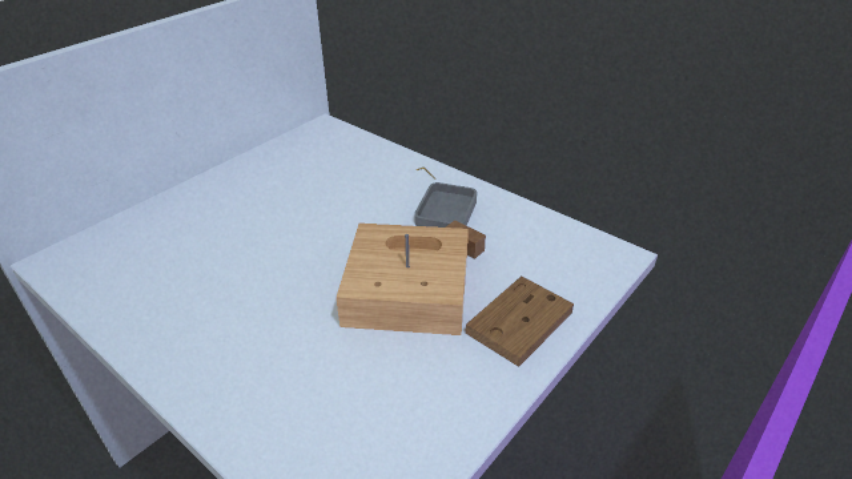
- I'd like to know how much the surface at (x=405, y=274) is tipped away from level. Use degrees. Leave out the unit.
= 0
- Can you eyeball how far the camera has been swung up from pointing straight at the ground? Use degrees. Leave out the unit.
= 52
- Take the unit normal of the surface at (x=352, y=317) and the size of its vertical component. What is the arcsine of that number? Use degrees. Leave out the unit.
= 0
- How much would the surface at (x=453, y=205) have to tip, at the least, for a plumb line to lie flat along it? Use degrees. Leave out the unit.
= 90
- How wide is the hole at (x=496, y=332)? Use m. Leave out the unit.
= 0.019
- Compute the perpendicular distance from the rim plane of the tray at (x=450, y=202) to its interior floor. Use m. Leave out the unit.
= 0.017
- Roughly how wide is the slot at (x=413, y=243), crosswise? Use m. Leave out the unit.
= 0.040
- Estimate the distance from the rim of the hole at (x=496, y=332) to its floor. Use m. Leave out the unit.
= 0.006
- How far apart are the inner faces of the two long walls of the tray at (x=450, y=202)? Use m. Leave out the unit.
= 0.086
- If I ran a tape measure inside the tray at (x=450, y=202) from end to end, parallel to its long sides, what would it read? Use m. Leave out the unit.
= 0.114
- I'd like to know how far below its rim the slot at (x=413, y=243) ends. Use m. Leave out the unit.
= 0.026
